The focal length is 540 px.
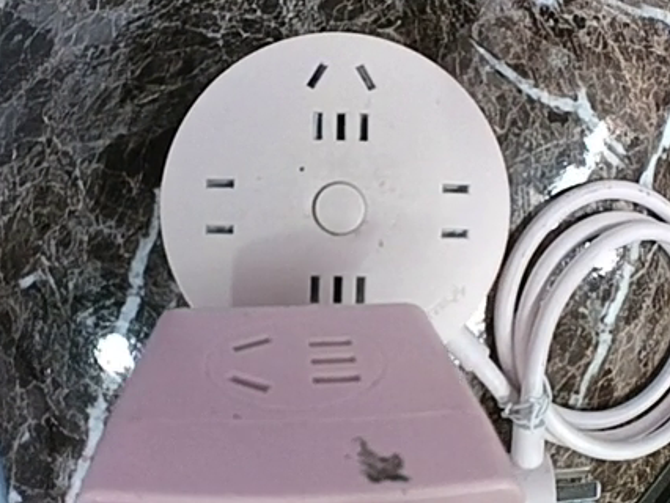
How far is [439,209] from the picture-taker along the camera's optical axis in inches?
5.90

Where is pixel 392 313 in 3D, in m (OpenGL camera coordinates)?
(0.012, -0.013, -0.111)

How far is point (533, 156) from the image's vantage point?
0.591 feet

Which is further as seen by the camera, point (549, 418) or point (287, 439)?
point (549, 418)

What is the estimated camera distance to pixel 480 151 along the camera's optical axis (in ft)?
0.490

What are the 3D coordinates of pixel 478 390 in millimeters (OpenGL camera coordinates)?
(52, -50, -187)

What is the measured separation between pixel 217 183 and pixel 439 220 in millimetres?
63

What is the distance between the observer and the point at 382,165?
14.7 centimetres

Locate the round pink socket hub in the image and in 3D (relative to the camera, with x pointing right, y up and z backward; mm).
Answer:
[338, 192], at (1, 16, -147)

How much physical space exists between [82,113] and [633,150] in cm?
20.1

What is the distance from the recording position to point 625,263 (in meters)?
0.187

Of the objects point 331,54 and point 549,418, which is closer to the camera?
point 331,54

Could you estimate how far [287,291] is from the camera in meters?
0.149

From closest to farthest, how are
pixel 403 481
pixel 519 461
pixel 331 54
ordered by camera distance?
pixel 403 481 < pixel 331 54 < pixel 519 461

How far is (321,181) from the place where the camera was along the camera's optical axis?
0.147 metres

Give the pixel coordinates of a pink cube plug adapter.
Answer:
(301, 459)

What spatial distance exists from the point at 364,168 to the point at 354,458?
0.311ft

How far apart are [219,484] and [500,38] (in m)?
0.171

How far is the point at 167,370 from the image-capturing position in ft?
0.282
